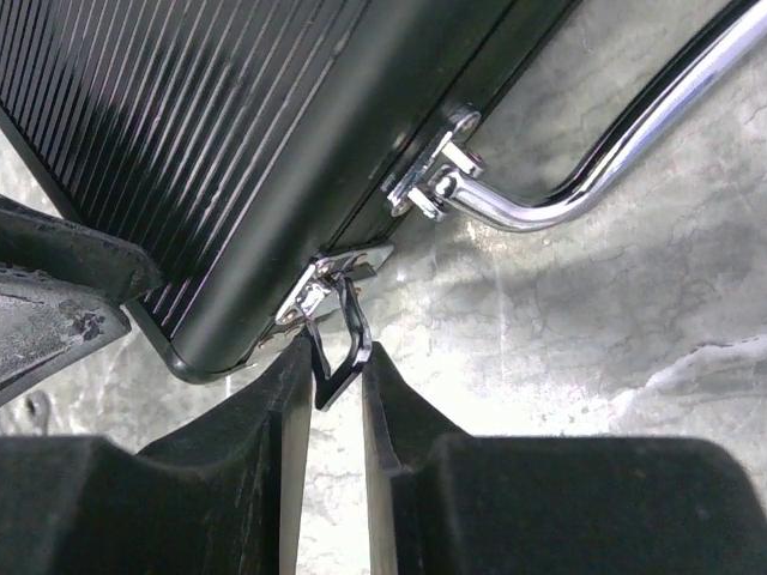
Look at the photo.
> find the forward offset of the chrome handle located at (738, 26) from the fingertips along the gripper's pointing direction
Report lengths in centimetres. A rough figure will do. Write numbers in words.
three centimetres
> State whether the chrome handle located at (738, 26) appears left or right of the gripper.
right
